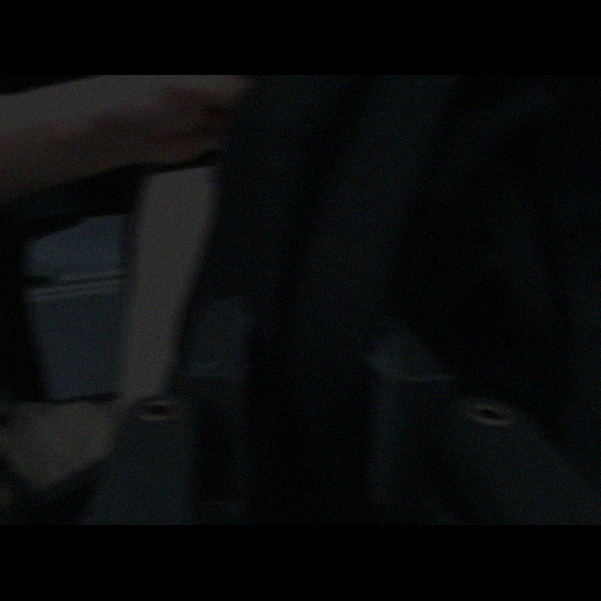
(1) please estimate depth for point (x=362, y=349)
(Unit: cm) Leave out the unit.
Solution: 9
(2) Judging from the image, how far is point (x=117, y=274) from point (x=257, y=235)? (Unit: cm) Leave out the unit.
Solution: 140
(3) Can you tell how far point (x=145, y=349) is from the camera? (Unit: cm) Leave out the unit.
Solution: 34
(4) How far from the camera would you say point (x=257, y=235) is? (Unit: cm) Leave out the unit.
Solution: 9
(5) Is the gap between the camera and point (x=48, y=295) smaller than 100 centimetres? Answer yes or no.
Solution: no
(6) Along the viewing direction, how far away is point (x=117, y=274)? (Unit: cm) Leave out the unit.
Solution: 138
